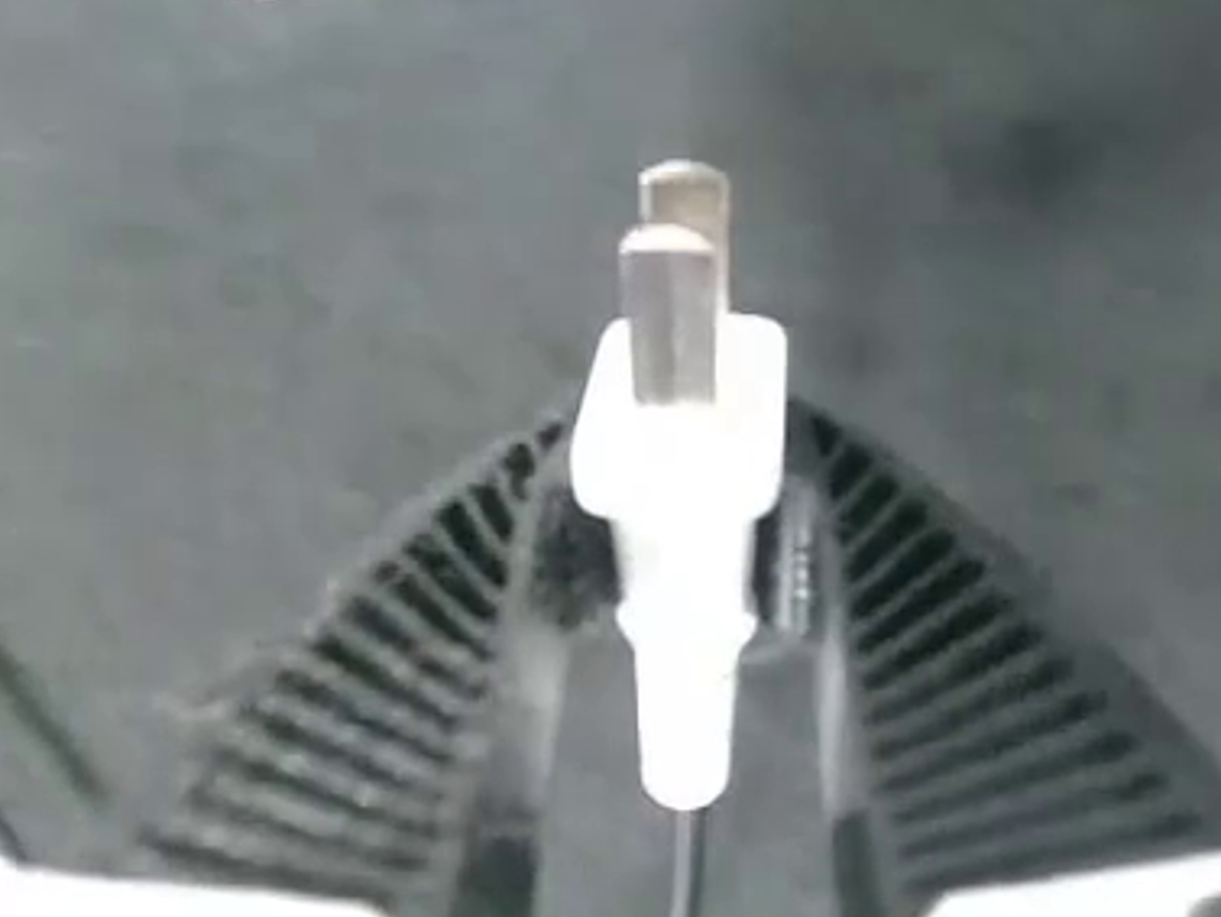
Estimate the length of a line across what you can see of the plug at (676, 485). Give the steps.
True size ≈ 1.6 cm
Edges: (570, 466), (774, 503)
Size in pixels = √((774 - 570)² + (503 - 466)²) = 207 px
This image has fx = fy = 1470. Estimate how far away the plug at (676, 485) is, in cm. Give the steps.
Depth = focal length · true size / size in pixels = 1470 · 1.6 / 207 = 11.4 cm
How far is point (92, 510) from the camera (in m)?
0.179
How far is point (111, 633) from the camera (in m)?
0.185
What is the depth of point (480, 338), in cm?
15.7
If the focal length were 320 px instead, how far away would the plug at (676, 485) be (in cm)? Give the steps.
Depth = focal length · true size / size in pixels = 320 · 1.6 / 207 = 2.5 cm
